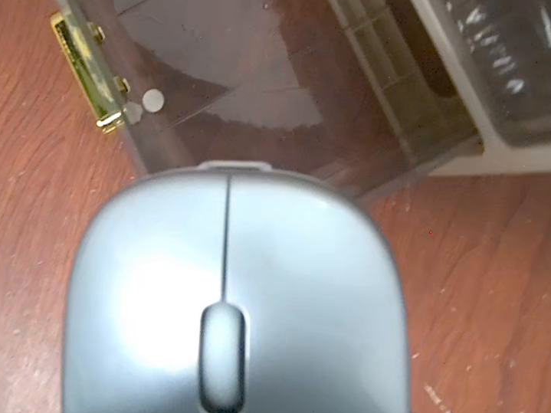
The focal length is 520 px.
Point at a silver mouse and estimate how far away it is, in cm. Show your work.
Pixel: (233, 349)
Opposite edges: (62, 396), (408, 393)
Apparent size = sqrt((408 - 62)^2 + (396 - 393)^2) = 346 px
Real size: about 5.3 cm
Depth = focal length * real size / apparent size = 520 * 5.3 / 346 = 8.0 cm
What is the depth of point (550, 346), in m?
0.265
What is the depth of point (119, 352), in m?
0.078
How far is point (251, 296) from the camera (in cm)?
7.7
